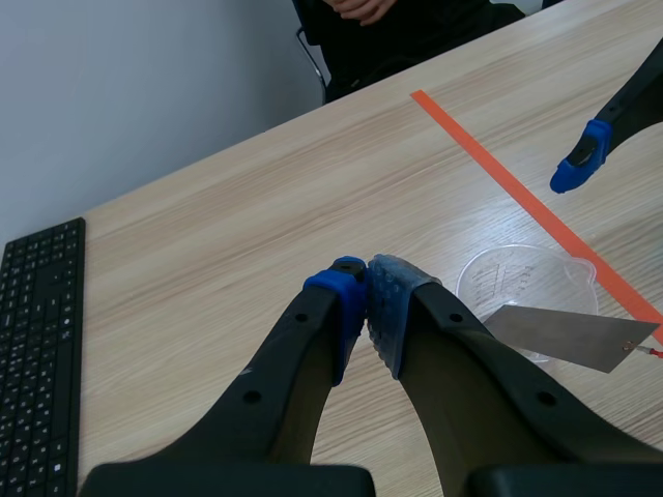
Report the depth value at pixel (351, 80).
37.4 in
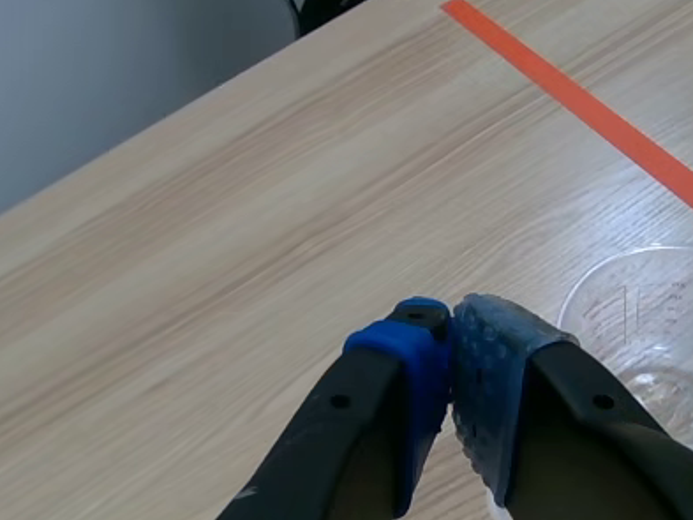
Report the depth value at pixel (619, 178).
16.9 in
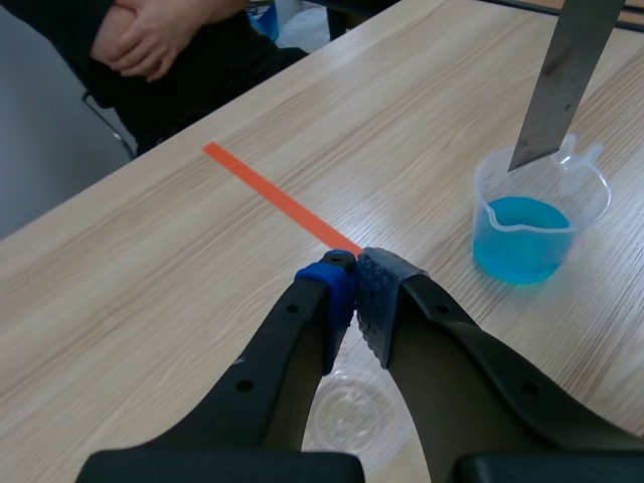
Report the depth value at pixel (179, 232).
17.4 in
